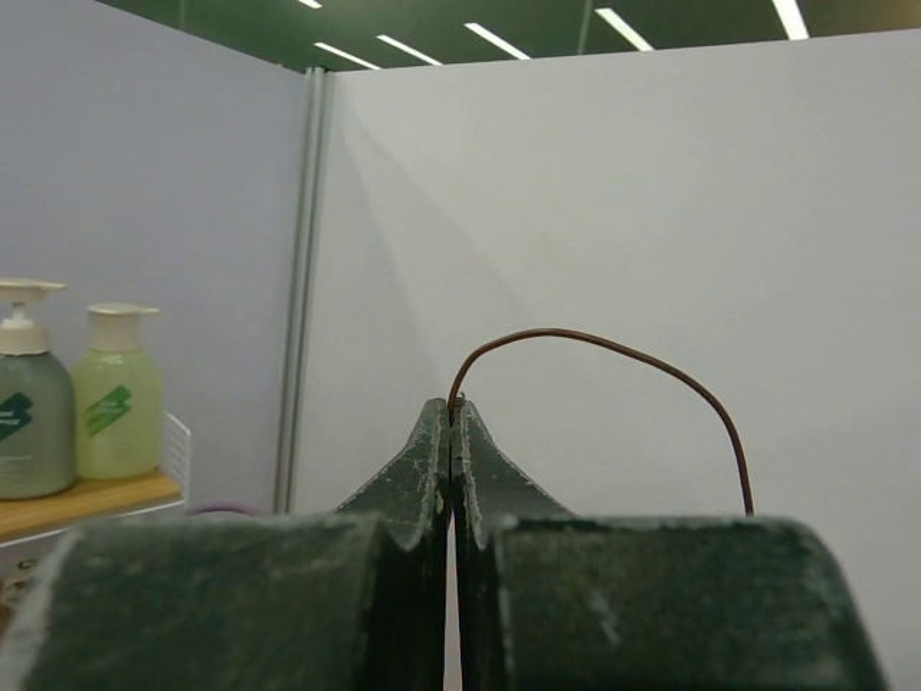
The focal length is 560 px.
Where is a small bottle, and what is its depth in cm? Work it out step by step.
Location: (117, 375)
Edges: (114, 305), (121, 477)
Size in pixels = sqrt((121 - 114)^2 + (477 - 305)^2) = 172 px
Actual size ≈ 18.2 cm
Depth = focal length * actual size / size in pixels = 560 * 18.2 / 172 = 59.3 cm
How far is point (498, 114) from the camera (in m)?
0.700
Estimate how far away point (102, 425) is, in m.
0.569
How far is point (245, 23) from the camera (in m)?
1.360
